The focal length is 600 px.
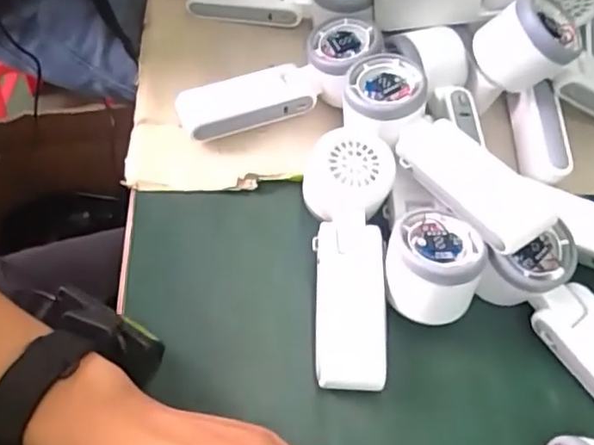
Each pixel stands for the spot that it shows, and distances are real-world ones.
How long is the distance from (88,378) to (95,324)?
3.6 centimetres

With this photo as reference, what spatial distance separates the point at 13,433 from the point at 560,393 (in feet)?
1.051

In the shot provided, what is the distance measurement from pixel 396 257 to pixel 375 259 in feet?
0.097

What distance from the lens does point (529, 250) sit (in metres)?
0.394

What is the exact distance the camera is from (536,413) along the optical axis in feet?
1.312

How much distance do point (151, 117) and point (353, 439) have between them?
28.2 centimetres

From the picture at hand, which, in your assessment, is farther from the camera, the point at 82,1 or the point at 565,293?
the point at 82,1

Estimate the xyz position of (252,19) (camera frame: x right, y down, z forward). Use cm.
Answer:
(-4.0, -18.4, 52.9)

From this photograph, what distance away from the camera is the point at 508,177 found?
0.390 meters

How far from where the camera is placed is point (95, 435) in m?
0.287

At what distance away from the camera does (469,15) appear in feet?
1.585

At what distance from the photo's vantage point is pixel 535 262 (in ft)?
1.300

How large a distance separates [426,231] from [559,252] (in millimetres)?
86

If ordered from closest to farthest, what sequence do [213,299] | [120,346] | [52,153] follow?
[120,346]
[213,299]
[52,153]

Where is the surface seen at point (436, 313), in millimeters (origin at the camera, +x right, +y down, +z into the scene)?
(87, 56, 393)

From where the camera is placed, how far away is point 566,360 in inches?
15.68

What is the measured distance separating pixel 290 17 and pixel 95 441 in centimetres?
37.4

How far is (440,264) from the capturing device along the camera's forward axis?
0.377 meters

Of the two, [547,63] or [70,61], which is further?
[70,61]

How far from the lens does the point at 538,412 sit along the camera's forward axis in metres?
0.400

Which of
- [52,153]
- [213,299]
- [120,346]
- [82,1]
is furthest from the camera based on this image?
[52,153]

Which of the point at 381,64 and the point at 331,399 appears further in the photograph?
the point at 381,64

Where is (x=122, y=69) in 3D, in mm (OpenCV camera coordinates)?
(-226, -199, 756)
